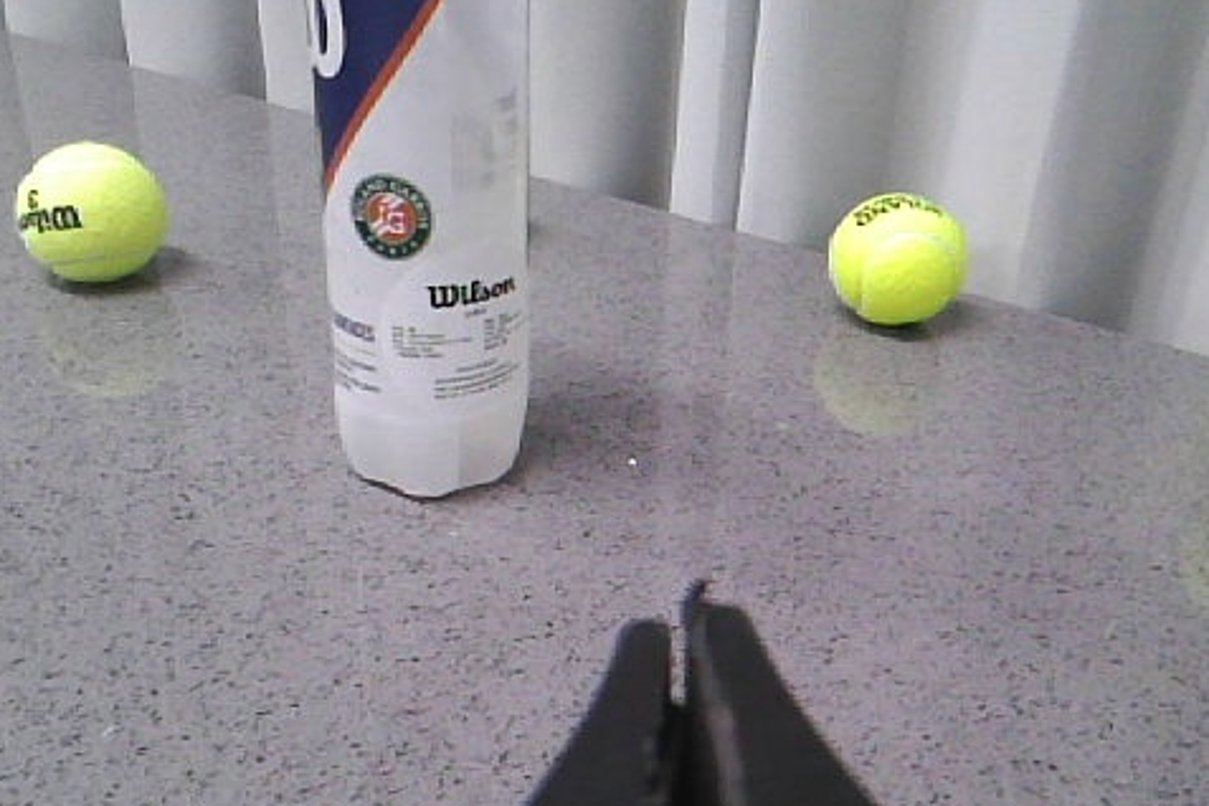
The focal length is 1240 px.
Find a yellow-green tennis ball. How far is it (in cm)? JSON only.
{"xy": [95, 216], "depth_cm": 58.8}
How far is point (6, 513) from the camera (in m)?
0.444
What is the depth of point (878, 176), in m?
0.724
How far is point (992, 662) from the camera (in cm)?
41.2
